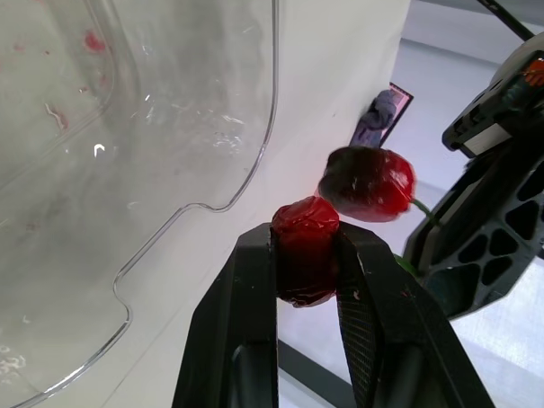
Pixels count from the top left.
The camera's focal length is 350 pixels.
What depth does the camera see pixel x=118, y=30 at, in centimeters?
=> Approximately 16.4cm
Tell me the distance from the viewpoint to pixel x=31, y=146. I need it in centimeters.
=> Approximately 15.2cm
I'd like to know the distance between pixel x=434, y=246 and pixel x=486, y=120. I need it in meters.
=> Approximately 0.050m
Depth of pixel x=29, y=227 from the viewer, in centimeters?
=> Approximately 16.2cm
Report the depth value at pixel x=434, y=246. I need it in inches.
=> Approximately 4.1in
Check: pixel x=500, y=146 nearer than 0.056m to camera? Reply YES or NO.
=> NO
